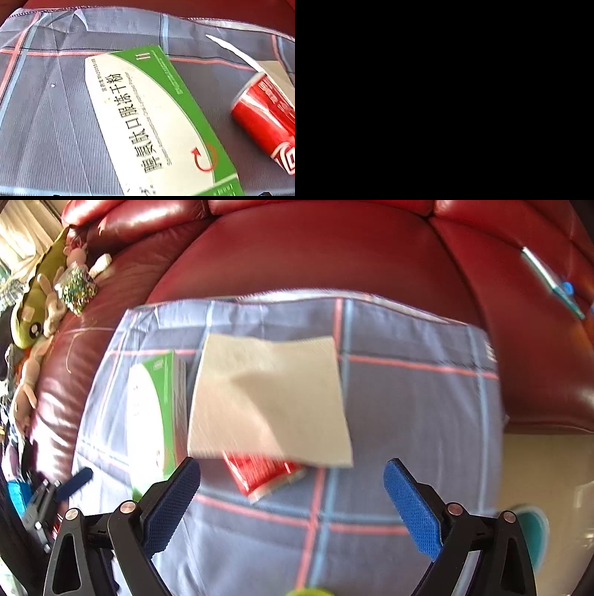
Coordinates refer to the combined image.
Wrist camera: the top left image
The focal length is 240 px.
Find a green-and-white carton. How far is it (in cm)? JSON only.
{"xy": [160, 138], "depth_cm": 17.0}
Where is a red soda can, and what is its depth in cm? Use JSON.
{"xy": [281, 130], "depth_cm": 18.0}
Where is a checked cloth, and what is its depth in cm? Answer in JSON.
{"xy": [47, 153], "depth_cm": 18.2}
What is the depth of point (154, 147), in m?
0.165
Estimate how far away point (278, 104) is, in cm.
18.2
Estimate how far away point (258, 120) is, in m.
0.190
